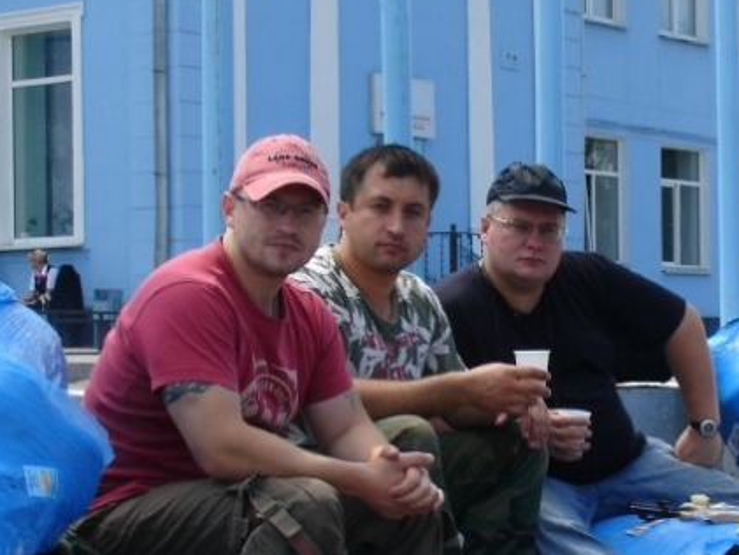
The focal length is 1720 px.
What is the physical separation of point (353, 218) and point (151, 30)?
45.2 ft

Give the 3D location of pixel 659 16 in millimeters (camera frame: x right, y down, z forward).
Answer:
(4418, -3980, 26325)

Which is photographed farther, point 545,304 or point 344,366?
point 545,304

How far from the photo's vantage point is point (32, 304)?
18742mm

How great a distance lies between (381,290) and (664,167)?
22.1m

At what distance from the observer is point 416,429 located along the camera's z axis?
485cm

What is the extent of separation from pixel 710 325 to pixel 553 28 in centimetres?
1516

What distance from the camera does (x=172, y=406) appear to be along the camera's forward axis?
4.31 m

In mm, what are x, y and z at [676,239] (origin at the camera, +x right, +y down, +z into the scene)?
(4784, -602, 26674)

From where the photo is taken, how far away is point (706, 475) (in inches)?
235

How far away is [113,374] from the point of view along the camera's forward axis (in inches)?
180

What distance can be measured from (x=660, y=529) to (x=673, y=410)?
5.81 feet

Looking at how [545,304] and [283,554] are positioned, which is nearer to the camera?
[283,554]

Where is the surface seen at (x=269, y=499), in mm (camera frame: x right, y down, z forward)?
(-243, 538, 4185)

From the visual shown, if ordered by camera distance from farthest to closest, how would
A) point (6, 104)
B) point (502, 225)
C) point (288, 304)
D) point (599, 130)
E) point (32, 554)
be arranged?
point (599, 130) → point (6, 104) → point (502, 225) → point (288, 304) → point (32, 554)

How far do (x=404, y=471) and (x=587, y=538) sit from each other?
49.0 inches

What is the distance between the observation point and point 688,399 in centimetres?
627

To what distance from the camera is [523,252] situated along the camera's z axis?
5.70 m

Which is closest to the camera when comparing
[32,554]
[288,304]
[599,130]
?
[32,554]

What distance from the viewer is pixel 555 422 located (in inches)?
213

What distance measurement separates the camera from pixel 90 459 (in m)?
4.11

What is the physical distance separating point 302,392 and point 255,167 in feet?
2.05

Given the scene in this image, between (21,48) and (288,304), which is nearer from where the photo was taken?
(288,304)
